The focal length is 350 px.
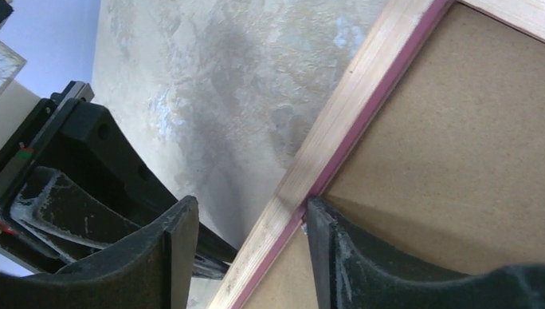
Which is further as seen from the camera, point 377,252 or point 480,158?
point 480,158

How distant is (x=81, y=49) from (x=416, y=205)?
0.495 meters

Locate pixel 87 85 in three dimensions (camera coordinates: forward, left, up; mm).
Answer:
(164, 90, 34)

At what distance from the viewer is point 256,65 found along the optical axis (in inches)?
7.73

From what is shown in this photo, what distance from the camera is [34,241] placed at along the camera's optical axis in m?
0.141

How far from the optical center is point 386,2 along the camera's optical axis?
138 millimetres

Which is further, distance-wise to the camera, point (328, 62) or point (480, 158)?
point (328, 62)

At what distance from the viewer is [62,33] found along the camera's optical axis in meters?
0.447

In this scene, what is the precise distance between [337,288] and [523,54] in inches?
3.40

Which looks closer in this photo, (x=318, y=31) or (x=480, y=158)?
(x=480, y=158)

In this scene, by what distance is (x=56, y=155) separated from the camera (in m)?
0.142

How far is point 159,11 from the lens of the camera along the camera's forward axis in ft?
0.938

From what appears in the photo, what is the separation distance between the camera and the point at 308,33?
167 mm

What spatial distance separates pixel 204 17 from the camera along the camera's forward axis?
235 millimetres

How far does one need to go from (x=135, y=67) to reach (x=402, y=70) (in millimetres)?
276

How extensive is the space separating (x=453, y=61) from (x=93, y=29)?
0.470 m

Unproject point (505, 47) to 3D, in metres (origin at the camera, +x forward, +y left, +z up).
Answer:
(0.107, -0.070, 0.032)

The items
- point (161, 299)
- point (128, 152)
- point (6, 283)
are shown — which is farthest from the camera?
point (128, 152)

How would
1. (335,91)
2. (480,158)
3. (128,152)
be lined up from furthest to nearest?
(128,152) → (335,91) → (480,158)

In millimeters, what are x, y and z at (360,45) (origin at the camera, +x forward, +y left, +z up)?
(147, -36, 45)

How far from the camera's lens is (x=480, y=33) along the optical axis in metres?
0.111

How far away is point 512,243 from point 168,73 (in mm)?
251

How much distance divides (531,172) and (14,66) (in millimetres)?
152
